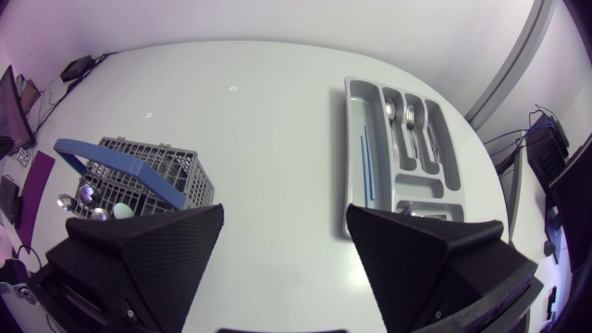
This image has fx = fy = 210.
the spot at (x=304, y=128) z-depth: 44.9 cm
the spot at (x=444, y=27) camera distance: 47.2 cm
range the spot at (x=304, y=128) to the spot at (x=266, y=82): 17.6 cm
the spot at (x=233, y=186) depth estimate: 37.0 cm
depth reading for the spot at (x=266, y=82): 52.4 cm
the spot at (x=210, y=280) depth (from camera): 27.9 cm
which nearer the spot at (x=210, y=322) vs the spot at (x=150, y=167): The spot at (x=150, y=167)
